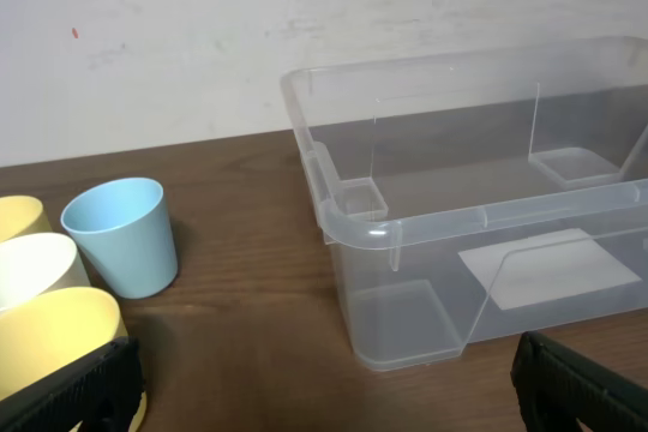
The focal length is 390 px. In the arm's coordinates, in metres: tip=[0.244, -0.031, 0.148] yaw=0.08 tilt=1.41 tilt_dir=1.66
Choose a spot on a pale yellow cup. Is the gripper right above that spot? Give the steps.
Pale yellow cup: at (3, 217)
Where the gripper would land: below the picture
Error right in the picture ≈ -0.268 m
Error up in the picture ≈ 0.203 m
Picture right, in the arm's axes = (cos(yaw), sin(yaw)) = (cos(0.08), sin(0.08)) = (0.997, 0.080)
Picture up, in the arm's axes = (-sin(yaw), cos(yaw)) = (-0.080, 0.997)
Move = error right × picture right + error up × picture up = -0.268 × (0.997, 0.080) + 0.203 × (-0.080, 0.997) = (-0.283, 0.181) m
Goal = tip + move = (0.244, -0.031) + (-0.283, 0.181) = (-0.039, 0.150) m
Distance to move = √((-0.283)² + 0.181²) = 0.336 m
Lined up (within 0.02 m)? 0.336 ≥ 0.02, so no
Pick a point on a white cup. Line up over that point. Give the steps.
White cup: at (30, 265)
Where the gripper would land: below the picture
Error right in the picture ≈ -0.216 m
Error up in the picture ≈ 0.152 m
Picture right, in the arm's axes = (cos(yaw), sin(yaw)) = (cos(0.08), sin(0.08)) = (0.997, 0.080)
Picture up, in the arm's axes = (-sin(yaw), cos(yaw)) = (-0.080, 0.997)
Move = error right × picture right + error up × picture up = -0.216 × (0.997, 0.080) + 0.152 × (-0.080, 0.997) = (-0.228, 0.134) m
Goal = tip + move = (0.244, -0.031) + (-0.228, 0.134) = (0.016, 0.103) m
Distance to move = √((-0.228)² + 0.134²) = 0.264 m
Lined up before moving (within 0.02 m)? 0.264 ≥ 0.02, so no
